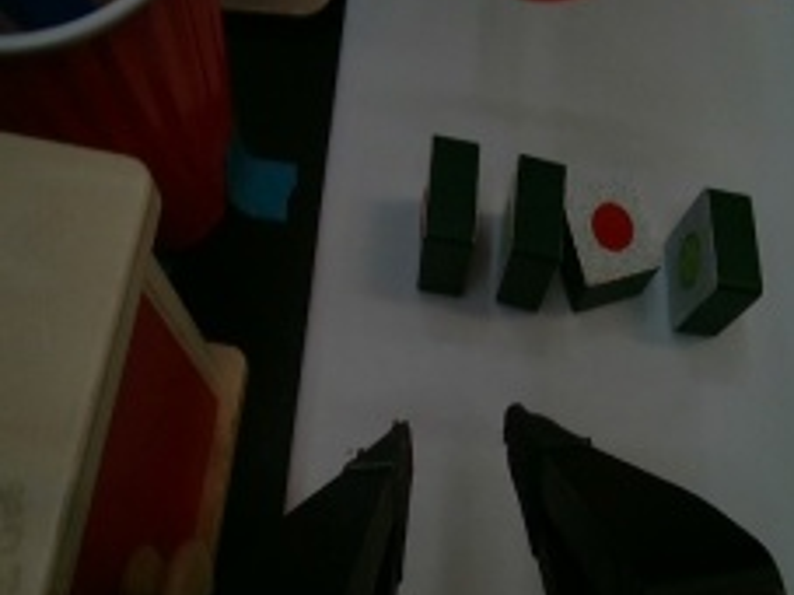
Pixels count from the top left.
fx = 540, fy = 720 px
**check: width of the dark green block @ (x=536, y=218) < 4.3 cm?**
yep

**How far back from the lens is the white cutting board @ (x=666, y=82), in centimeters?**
27 cm

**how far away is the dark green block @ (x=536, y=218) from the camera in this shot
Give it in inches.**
8 in

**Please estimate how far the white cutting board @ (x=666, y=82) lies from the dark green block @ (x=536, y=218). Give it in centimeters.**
12 cm

